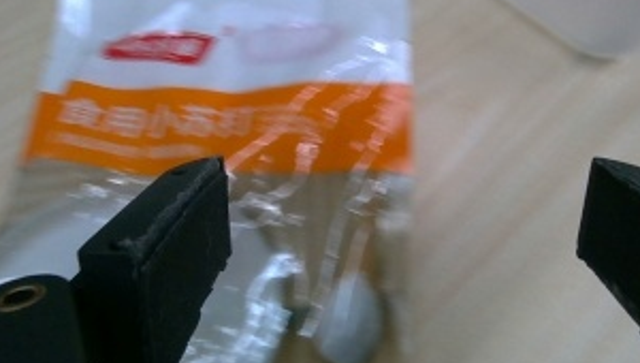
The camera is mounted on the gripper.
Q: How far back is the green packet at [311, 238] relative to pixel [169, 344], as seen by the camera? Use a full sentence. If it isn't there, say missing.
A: missing
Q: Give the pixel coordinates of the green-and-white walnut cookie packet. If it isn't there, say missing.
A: missing
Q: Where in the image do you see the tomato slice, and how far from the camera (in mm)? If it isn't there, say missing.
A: missing
